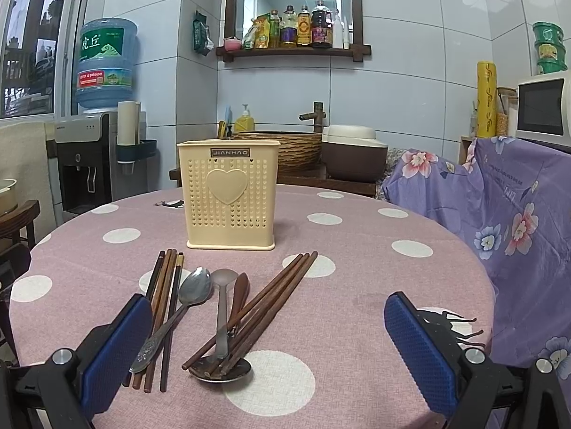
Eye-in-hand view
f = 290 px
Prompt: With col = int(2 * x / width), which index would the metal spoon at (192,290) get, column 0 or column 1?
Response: Column 0.

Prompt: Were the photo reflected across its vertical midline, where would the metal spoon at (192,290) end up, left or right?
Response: Right.

